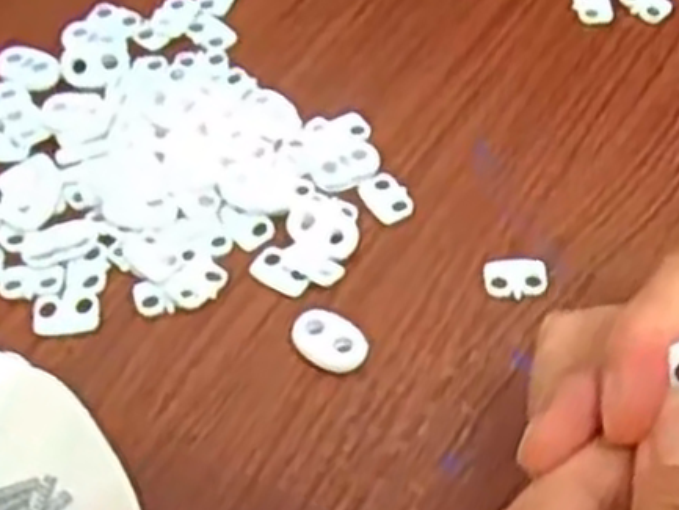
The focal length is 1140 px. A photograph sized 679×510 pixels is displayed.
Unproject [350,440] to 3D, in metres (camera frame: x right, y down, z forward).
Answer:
(0.003, 0.051, 0.317)

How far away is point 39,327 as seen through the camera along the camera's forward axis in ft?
1.115

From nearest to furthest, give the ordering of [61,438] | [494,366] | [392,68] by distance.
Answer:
[61,438] → [494,366] → [392,68]

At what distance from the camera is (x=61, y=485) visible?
0.291m

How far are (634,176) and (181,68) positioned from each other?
157 millimetres

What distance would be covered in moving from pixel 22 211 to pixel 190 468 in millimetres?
103

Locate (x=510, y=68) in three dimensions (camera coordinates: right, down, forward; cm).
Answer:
(6.0, -6.5, 39.6)

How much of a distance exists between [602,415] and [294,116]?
193mm

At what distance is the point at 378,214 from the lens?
1.176 feet

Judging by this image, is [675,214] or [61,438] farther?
[675,214]

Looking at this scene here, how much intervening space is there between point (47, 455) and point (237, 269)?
8.3 centimetres

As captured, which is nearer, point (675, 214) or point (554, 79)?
point (675, 214)

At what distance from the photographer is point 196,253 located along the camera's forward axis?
13.78 inches

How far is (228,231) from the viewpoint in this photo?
0.356 m

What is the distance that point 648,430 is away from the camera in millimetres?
208

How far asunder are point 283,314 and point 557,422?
0.138 metres

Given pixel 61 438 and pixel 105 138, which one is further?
pixel 105 138

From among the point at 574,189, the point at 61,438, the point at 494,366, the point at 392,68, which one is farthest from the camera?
the point at 392,68

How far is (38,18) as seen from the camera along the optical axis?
41.6cm

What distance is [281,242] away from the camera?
1.152ft

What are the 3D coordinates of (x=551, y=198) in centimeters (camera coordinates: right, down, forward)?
(6.7, -1.8, 35.9)

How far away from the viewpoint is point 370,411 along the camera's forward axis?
322mm
